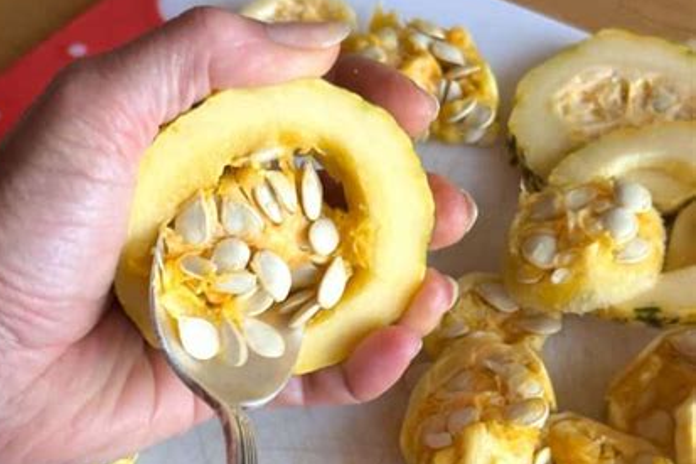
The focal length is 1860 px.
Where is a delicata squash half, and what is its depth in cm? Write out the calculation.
Position in the image: (277, 221)
Edge pixels: (118, 265), (425, 184)
Size in the image = √((425 - 118)² + (265 - 184)²) = 318 px
Real size ≈ 9.2 cm
Distance from the camera = focal length × real size / size in the image = 1860 × 9.2 / 318 = 53.8 cm
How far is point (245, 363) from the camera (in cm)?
53.6
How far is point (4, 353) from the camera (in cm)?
56.4
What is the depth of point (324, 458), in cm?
61.3
